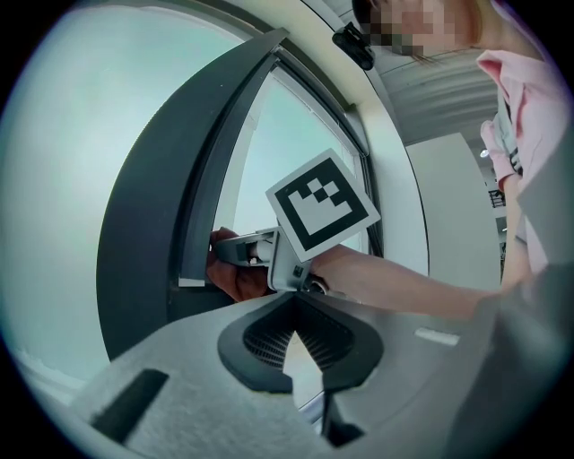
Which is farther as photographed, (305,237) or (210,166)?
(210,166)

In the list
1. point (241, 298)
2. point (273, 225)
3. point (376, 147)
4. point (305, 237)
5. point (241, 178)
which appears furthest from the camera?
point (376, 147)

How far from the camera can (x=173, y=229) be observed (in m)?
0.111

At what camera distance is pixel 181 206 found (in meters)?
0.127

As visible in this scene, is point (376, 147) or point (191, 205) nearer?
point (191, 205)

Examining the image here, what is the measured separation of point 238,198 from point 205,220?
0.445 ft

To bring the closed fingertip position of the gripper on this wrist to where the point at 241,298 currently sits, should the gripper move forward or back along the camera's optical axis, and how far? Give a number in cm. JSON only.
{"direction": "forward", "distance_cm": 3.5}

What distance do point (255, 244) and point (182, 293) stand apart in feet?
0.401

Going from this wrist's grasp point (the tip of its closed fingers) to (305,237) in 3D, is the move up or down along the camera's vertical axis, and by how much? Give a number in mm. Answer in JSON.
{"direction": "up", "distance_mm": 46}

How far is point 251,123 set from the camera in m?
0.321

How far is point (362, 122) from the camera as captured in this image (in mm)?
932

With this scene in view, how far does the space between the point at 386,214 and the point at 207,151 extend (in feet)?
2.976

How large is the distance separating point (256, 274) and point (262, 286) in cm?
1.5

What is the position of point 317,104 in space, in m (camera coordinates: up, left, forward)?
(0.594, -0.135, 0.515)

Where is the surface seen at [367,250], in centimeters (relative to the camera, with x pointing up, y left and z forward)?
(-13.2, -43.8, 70.4)

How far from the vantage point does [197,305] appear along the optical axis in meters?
0.147

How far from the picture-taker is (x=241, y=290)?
5.70 inches

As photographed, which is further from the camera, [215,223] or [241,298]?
[215,223]

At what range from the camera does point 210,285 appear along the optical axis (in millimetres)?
163

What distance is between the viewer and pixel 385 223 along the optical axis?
72.7 centimetres

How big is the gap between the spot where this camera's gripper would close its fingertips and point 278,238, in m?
0.047

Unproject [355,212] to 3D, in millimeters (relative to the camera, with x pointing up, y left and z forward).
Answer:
(11, -45, 88)

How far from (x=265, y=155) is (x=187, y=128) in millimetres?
242

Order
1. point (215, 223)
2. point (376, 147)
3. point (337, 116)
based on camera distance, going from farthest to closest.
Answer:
1. point (376, 147)
2. point (337, 116)
3. point (215, 223)

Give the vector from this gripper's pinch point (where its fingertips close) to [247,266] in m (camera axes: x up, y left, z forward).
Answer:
(0.010, 0.054, 0.034)

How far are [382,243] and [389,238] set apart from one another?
2.09 inches

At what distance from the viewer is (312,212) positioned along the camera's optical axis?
97 millimetres
